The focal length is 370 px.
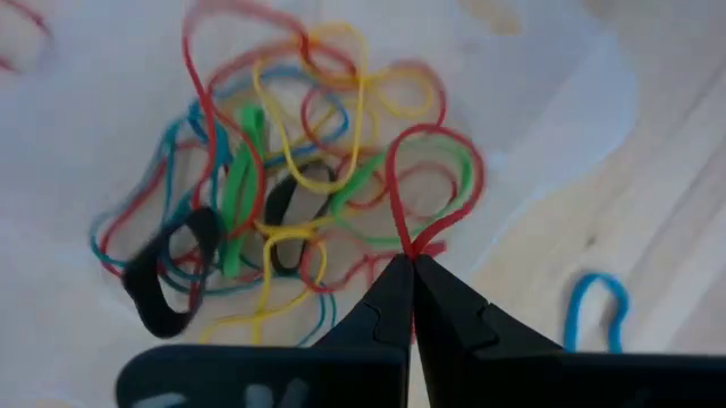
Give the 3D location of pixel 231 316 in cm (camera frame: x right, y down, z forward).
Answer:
(-6.4, 5.2, 17.5)

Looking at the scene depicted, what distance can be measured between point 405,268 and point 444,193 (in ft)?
0.318

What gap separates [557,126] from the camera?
7.45 inches

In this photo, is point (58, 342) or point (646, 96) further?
point (646, 96)

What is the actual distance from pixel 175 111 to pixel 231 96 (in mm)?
27

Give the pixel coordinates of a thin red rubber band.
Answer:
(425, 194)

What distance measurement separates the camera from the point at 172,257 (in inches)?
6.62

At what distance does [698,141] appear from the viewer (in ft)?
0.654

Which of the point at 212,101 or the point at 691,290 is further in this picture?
the point at 691,290

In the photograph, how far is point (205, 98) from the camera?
16.6 cm

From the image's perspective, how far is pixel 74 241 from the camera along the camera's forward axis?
166 millimetres

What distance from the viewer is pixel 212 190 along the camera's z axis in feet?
0.545

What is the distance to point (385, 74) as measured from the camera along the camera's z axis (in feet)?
0.577

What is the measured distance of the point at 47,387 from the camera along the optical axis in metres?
0.169

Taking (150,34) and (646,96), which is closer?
(150,34)

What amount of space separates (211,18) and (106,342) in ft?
0.521

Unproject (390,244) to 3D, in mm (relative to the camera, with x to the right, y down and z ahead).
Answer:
(12, 18, 182)

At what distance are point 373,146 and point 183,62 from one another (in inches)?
3.75
